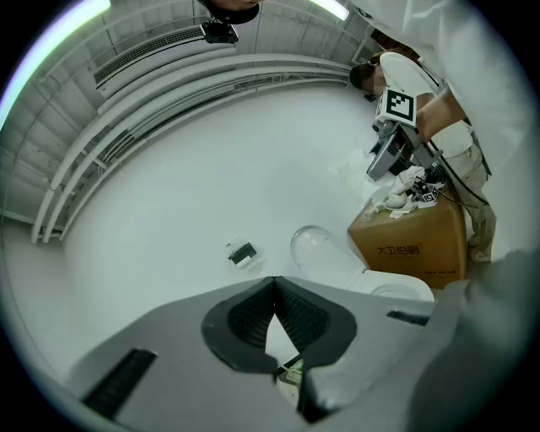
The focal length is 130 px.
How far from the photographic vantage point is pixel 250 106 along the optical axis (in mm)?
1242

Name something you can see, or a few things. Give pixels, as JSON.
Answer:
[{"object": "holder", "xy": [242, 255]}]

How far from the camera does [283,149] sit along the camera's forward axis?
3.755 feet

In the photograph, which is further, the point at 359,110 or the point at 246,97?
the point at 359,110

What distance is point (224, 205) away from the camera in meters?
0.927

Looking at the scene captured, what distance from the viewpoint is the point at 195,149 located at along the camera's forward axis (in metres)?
0.998

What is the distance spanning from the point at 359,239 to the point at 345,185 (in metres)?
0.562

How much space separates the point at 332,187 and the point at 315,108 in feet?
4.209

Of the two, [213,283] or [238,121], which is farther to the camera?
[238,121]

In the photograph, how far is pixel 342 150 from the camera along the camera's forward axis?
1308 millimetres

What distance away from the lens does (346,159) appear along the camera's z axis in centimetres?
128.2

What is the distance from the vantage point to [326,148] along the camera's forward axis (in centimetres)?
125.9

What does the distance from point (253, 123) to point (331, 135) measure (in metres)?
0.939

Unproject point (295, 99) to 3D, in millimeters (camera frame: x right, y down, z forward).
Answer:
(338, -1617, 1422)

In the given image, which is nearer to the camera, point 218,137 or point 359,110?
point 218,137

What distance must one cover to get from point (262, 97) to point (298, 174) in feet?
4.126

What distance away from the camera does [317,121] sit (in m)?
1.361

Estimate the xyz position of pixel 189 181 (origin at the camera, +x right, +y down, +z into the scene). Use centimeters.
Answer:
(-67.5, -26.8, 92.3)
